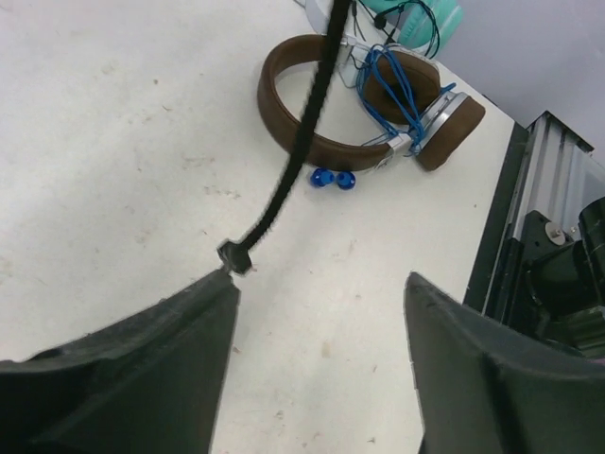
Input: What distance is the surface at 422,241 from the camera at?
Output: ~38.6 centimeters
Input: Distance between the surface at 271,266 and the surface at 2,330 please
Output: ~16.9 centimeters
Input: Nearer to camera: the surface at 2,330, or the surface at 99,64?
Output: the surface at 2,330
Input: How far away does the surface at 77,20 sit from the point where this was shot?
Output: ~36.1 centimeters
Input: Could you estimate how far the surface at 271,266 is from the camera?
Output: ~32.0 centimeters
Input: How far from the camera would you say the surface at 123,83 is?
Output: ~34.8 centimeters
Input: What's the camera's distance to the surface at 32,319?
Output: ~25.1 centimeters
